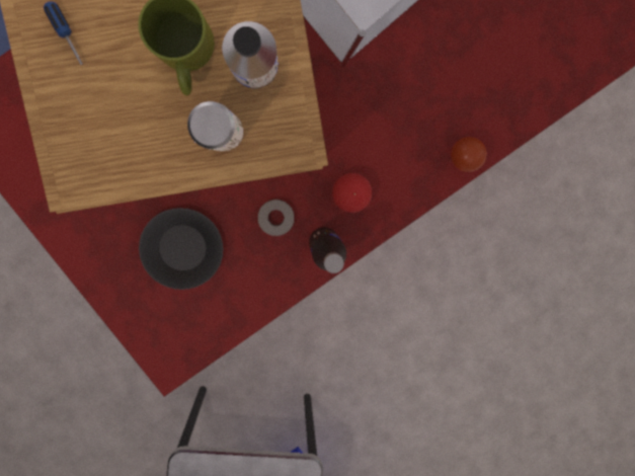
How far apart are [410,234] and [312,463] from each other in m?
0.845

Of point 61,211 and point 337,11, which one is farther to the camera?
point 337,11

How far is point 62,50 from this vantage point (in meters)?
0.732

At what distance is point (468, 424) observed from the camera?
6.930ft

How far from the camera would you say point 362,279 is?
2008 mm

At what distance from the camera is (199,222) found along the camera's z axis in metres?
1.061

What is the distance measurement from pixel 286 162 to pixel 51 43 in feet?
1.117

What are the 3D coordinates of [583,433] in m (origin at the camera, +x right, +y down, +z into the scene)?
(1.045, 0.769, 2.147)

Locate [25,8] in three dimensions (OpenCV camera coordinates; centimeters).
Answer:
(-37.6, -29.6, 72.3)

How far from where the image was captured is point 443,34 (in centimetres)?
105.0

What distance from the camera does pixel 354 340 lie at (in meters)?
2.039

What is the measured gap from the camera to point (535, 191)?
200.0 centimetres

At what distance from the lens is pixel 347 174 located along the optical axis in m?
1.032

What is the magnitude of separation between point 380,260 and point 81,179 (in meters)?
1.370

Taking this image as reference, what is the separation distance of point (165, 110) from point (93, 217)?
402 mm
